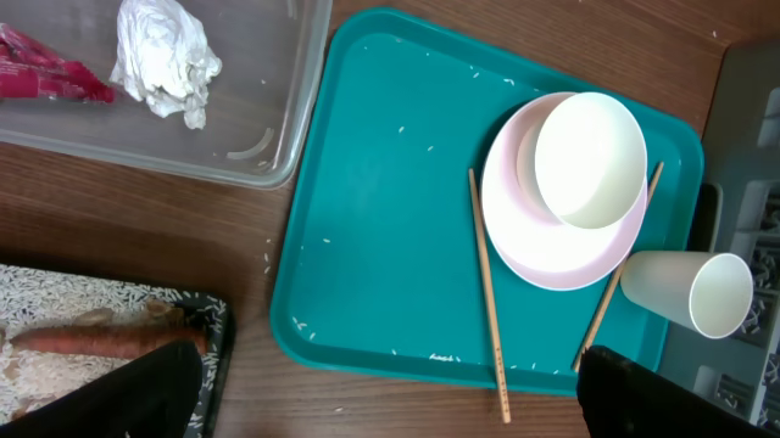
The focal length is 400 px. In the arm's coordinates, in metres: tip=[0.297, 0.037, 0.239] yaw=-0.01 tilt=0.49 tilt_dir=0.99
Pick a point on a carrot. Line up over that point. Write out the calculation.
Carrot: pixel (99, 337)
Where the gripper would land: (309, 245)
Gap right in the image ≈ -0.151 m
Gap up in the image ≈ -0.065 m
Image right, in the arm's axes = (cos(yaw), sin(yaw)) = (cos(-0.01), sin(-0.01)) = (1.000, -0.010)
Image up, in the arm's axes = (-sin(yaw), cos(yaw)) = (0.010, 1.000)
Move = gap right · image right + gap up · image up = -0.151 · (1.000, -0.010) + (-0.065) · (0.010, 1.000) = (-0.152, -0.063) m
New position = tip + move = (0.297, 0.037) + (-0.152, -0.063) = (0.145, -0.026) m
Distance to move = √((-0.152)² + (-0.063)²) = 0.165 m
Lined up already (within 0.02 m)? 0.165 ≥ 0.02, so no
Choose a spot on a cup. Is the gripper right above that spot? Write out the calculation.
Cup: pixel (689, 292)
Where the gripper would land: (309, 245)
Gap right in the image ≈ 0.314 m
Gap up in the image ≈ -0.038 m
Image right, in the arm's axes = (cos(yaw), sin(yaw)) = (cos(-0.01), sin(-0.01)) = (1.000, -0.010)
Image up, in the arm's axes = (-sin(yaw), cos(yaw)) = (0.010, 1.000)
Move = gap right · image right + gap up · image up = 0.314 · (1.000, -0.010) + (-0.038) · (0.010, 1.000) = (0.314, -0.041) m
New position = tip + move = (0.297, 0.037) + (0.314, -0.041) = (0.611, -0.004) m
Distance to move = √(0.314² + (-0.041)²) = 0.317 m
Lined up (within 0.02 m)? 0.317 ≥ 0.02, so no
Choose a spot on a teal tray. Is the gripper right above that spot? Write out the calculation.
Teal tray: pixel (379, 207)
Where the gripper would land: (309, 245)
Gap right in the image ≈ 0.060 m
Gap up in the image ≈ 0.032 m
Image right, in the arm's axes = (cos(yaw), sin(yaw)) = (cos(-0.01), sin(-0.01)) = (1.000, -0.010)
Image up, in the arm's axes = (-sin(yaw), cos(yaw)) = (0.010, 1.000)
Move = gap right · image right + gap up · image up = 0.060 · (1.000, -0.010) + 0.032 · (0.010, 1.000) = (0.060, 0.031) m
New position = tip + move = (0.297, 0.037) + (0.060, 0.031) = (0.357, 0.068) m
Distance to move = √(0.060² + 0.031²) = 0.068 m
Lined up (within 0.02 m)? 0.068 ≥ 0.02, so no
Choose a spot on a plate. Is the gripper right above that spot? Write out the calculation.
Plate: pixel (536, 248)
Where the gripper would land: (309, 245)
Gap right in the image ≈ 0.216 m
Gap up in the image ≈ -0.007 m
Image right, in the arm's axes = (cos(yaw), sin(yaw)) = (cos(-0.01), sin(-0.01)) = (1.000, -0.010)
Image up, in the arm's axes = (-sin(yaw), cos(yaw)) = (0.010, 1.000)
Move = gap right · image right + gap up · image up = 0.216 · (1.000, -0.010) + (-0.007) · (0.010, 1.000) = (0.216, -0.009) m
New position = tip + move = (0.297, 0.037) + (0.216, -0.009) = (0.513, 0.028) m
Distance to move = √(0.216² + (-0.009)²) = 0.216 m
Lined up (within 0.02 m)? 0.216 ≥ 0.02, so no
